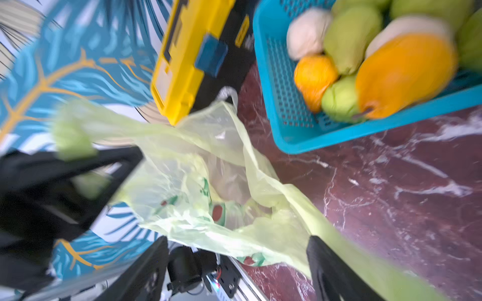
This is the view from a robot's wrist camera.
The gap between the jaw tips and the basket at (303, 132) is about 241 mm.
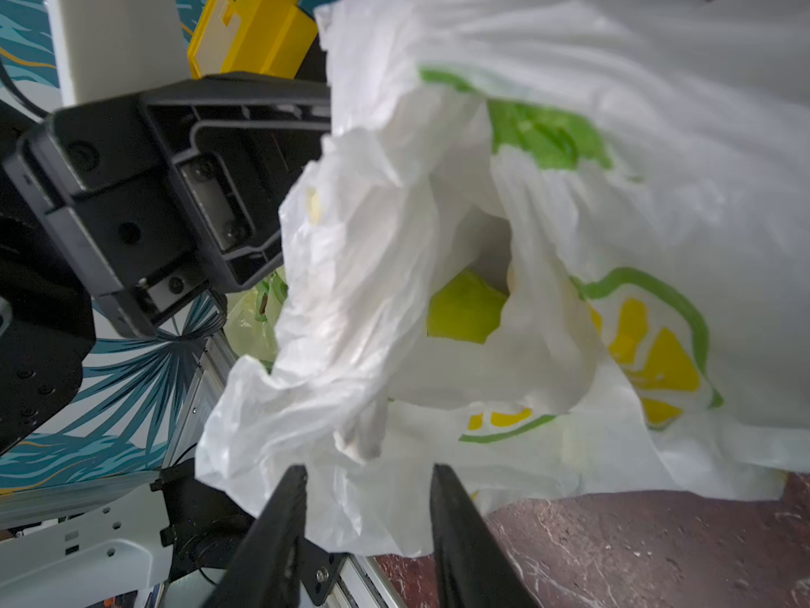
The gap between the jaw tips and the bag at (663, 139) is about 91 mm.
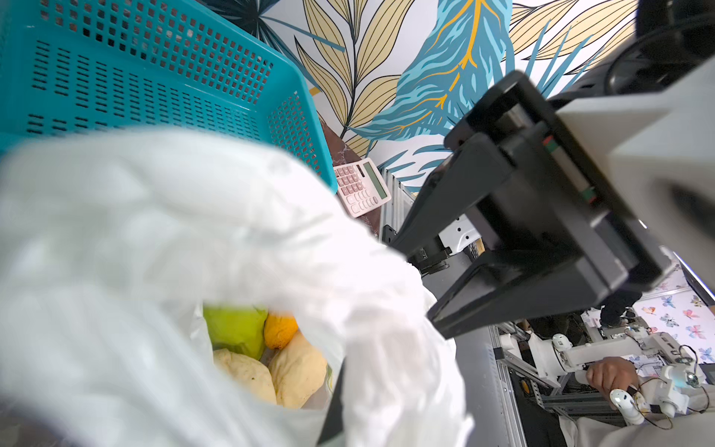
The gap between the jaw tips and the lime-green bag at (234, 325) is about 215 mm.
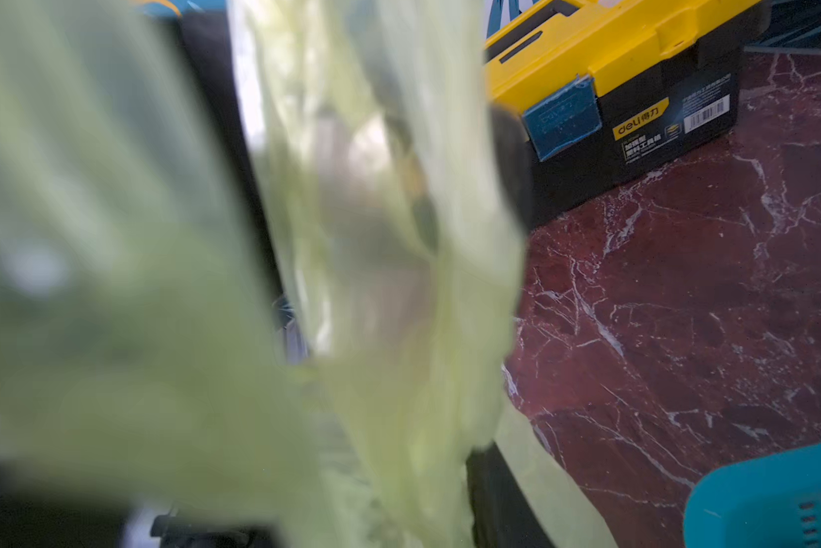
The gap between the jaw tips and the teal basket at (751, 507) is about 165 mm.
